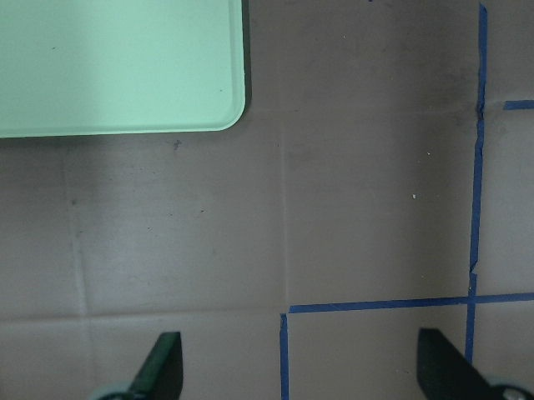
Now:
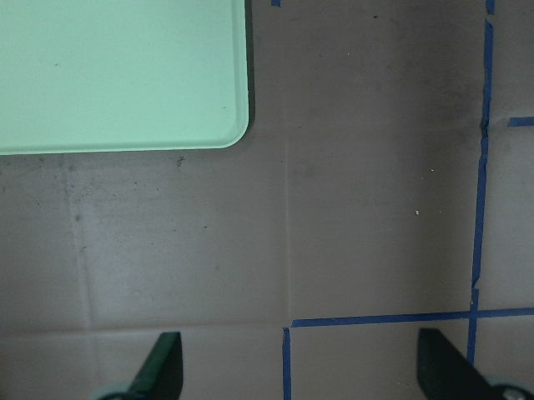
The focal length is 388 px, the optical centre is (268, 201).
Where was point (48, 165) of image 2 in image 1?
[45, 148]
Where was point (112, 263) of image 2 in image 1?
[108, 248]
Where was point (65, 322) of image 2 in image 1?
[60, 308]
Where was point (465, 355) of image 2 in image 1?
[464, 342]
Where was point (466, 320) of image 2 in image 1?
[465, 305]
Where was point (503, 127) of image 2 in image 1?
[498, 110]
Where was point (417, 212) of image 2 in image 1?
[414, 196]
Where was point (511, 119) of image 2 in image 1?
[507, 102]
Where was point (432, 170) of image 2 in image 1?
[428, 153]
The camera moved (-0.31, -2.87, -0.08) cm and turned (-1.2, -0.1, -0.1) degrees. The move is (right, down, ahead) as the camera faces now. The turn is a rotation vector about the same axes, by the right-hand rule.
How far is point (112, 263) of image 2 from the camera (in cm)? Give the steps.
Match in image 1: (108, 248)
Lens distortion: small
Corrected for the turn = (108, 248) rotated by (1.2, 0.1, 0.1) degrees = (109, 239)
Parallax in y = 239 - 263 = -24 px
Pixels from centre = 239 - 201 = 38 px
Depth = (focal length · move down - pixels from centre · move ahead) / parallax = (388 · (-2.87) - 38 · (-0.08)) / (-24) = (-1113.56 - (-3.04)) / (-24) = -1110.52 / (-24) = 46.3 cm
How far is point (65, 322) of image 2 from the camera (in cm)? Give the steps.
Match in image 1: (60, 308)
Lens distortion: small
Corrected for the turn = (60, 308) rotated by (1.2, 0.1, 0.1) degrees = (62, 299)
Parallax in y = 299 - 322 = -23 px
Pixels from centre = 299 - 201 = 98 px
Depth = (focal length · move down - pixels from centre · move ahead) / parallax = (388 · (-2.87) - 98 · (-0.08)) / (-23) = (-1113.56 - (-7.84)) / (-23) = -1105.72 / (-23) = 48.1 cm
